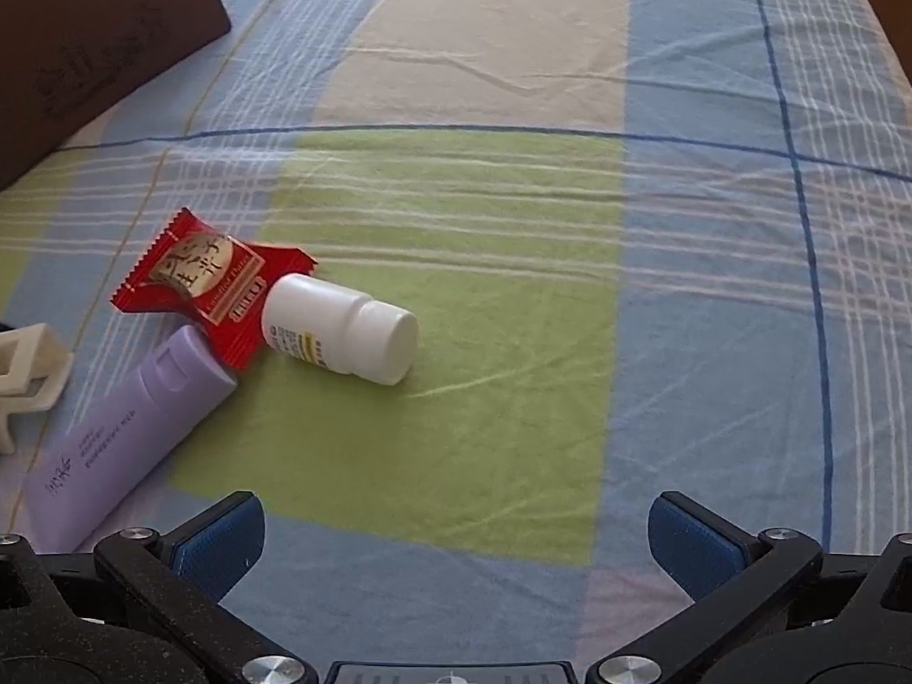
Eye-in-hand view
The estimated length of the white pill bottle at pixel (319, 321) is 5.5 centimetres.
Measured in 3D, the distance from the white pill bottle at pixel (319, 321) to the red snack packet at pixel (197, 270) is 5.6 centimetres.
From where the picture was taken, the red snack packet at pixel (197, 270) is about 21.1 centimetres away.
